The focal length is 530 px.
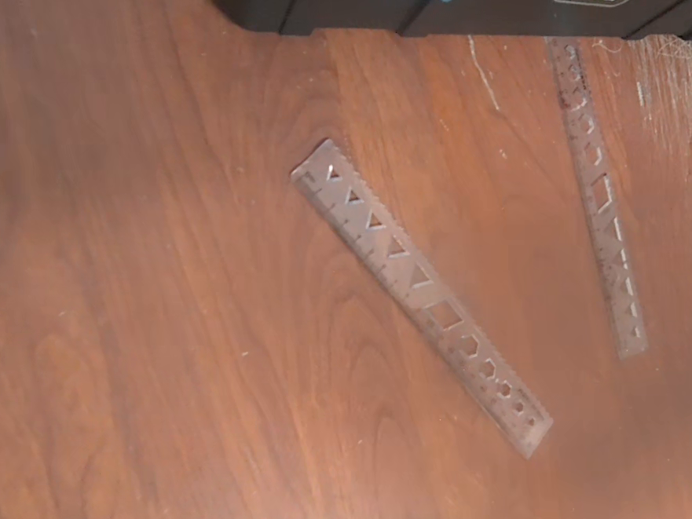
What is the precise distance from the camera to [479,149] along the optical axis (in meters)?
0.330

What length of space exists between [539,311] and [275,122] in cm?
18.7

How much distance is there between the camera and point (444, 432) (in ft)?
0.946

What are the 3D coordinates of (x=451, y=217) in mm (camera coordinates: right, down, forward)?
(64, -22, 314)

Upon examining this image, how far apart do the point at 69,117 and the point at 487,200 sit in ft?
0.709

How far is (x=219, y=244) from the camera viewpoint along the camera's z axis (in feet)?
0.887

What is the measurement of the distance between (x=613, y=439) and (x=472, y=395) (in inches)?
4.68

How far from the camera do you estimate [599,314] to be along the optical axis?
340mm

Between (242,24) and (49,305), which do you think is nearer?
(49,305)

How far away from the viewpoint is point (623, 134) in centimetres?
37.4

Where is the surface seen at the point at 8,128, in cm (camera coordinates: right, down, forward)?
(-13.7, -4.8, 25.3)

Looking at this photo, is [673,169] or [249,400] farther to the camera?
[673,169]

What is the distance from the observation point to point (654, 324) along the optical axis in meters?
0.356

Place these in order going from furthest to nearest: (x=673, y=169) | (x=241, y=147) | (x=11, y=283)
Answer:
1. (x=673, y=169)
2. (x=241, y=147)
3. (x=11, y=283)

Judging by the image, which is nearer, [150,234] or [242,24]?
[150,234]

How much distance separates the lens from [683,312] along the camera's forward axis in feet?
1.209

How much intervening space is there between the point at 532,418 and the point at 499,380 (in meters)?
0.034

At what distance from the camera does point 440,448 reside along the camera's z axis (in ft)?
0.937

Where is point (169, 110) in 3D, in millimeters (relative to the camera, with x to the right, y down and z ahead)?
(-79, -62, 275)

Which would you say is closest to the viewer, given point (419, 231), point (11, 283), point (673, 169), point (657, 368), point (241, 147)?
point (11, 283)

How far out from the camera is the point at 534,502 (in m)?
0.299

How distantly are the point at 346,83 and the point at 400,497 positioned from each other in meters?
0.214

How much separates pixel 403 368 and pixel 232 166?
13.0 cm
